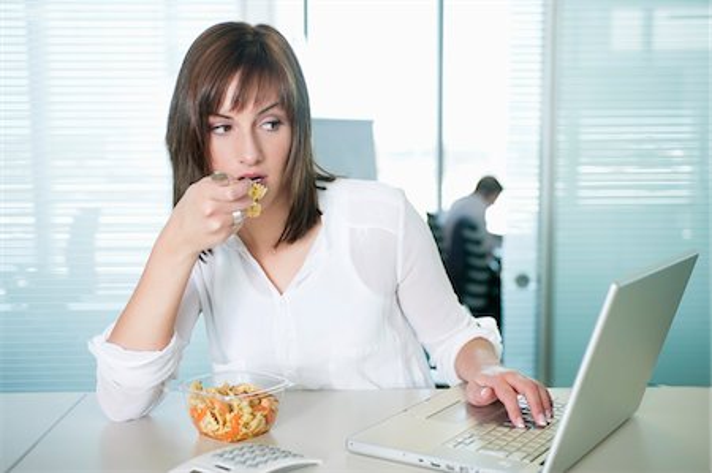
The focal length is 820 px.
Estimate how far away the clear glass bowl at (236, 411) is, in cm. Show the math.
Opposite edges: (184, 385), (288, 385)
True size ~ 15.3 cm
Apparent size = 288 - 184 = 104 px
Distance = focal length * true size / apparent size = 820 * 15.3 / 104 = 120.6 cm
